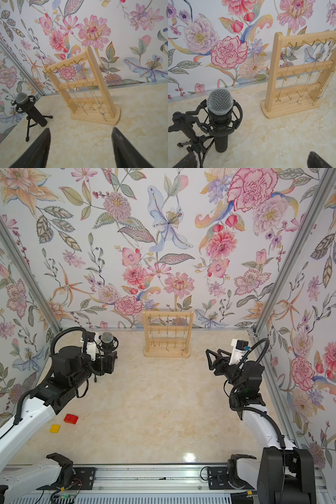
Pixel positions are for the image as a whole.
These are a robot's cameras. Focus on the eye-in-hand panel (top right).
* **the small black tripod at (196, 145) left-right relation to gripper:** left
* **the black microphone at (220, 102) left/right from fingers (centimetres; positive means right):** -6.0
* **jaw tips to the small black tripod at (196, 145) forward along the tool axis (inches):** 5.7
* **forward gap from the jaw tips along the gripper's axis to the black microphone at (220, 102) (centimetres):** 12.2
